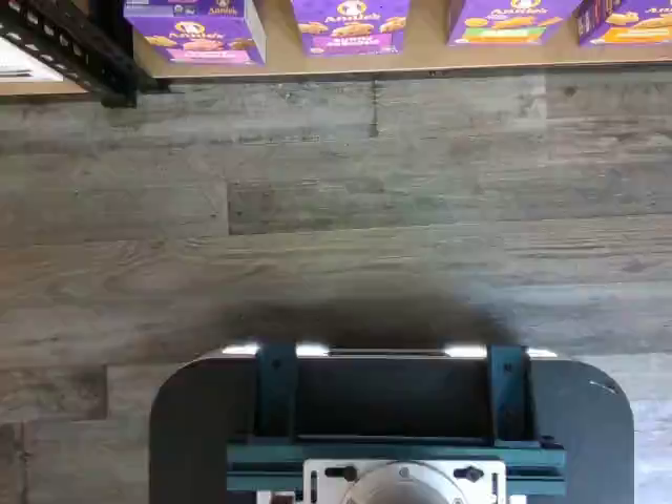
Give me the depth of point <134, 214>. In cm, please.
100.1

How much farther from the viewer is point <46, 131> than point <186, 406> in cm?
35.1

What's the depth of point <539, 293> in this frame in cm?
98.2

